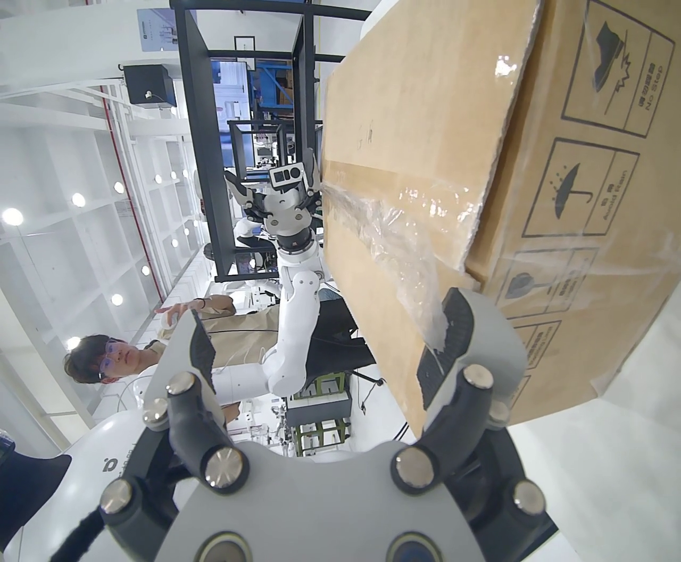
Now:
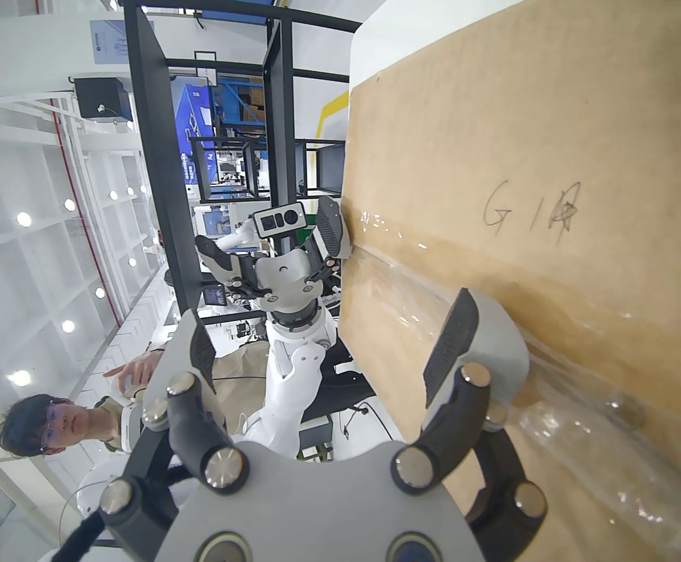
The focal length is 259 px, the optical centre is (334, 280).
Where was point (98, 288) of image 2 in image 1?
[144, 266]
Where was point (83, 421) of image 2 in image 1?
[134, 355]
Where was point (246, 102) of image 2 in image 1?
[282, 86]
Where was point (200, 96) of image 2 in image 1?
[239, 80]
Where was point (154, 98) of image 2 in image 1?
[199, 85]
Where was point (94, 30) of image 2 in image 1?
[141, 18]
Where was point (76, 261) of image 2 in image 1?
[125, 237]
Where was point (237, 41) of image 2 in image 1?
[272, 27]
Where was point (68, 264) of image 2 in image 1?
[118, 240]
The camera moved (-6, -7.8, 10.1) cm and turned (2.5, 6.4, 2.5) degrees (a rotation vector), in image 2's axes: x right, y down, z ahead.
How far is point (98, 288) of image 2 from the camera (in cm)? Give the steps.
Match in image 1: (144, 266)
Lens distortion: too large to triangulate
Estimated depth ≈ 417.1 cm
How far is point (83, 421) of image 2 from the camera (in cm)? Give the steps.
Match in image 1: (134, 355)
Lens distortion: too large to triangulate
Estimated depth ≈ 82.9 cm
